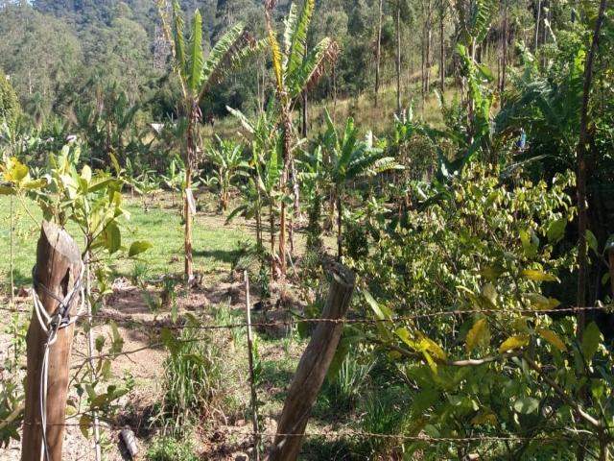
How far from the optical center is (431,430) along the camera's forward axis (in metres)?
2.02

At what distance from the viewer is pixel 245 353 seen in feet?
19.2

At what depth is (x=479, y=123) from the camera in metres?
7.48

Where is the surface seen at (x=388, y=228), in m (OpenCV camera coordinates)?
(1.08, -0.03, 7.64)

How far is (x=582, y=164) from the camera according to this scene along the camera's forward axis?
8.70ft

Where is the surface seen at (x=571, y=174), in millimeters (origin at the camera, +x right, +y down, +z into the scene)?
(1723, -366, 3748)

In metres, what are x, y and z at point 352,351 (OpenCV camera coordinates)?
(0.38, 0.99, 4.74)

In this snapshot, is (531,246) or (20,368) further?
(20,368)

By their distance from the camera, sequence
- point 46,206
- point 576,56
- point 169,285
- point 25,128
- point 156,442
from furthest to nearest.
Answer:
point 25,128 → point 169,285 → point 576,56 → point 156,442 → point 46,206

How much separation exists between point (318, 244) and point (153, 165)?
633 inches

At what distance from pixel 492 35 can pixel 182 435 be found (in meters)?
30.7

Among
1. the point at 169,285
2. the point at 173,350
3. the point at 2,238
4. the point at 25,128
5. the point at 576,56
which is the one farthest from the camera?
the point at 25,128

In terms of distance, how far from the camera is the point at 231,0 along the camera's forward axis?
48781 mm

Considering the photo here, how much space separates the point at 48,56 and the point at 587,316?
74.1 metres

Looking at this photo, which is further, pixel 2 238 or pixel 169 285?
pixel 2 238

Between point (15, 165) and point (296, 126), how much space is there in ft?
71.5

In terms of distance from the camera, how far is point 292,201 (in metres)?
9.31

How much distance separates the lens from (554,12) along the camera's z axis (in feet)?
72.1

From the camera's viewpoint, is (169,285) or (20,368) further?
(169,285)

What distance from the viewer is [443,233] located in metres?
4.01

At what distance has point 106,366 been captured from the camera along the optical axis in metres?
2.31

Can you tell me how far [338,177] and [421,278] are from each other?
5077mm

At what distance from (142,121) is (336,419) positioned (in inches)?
1337
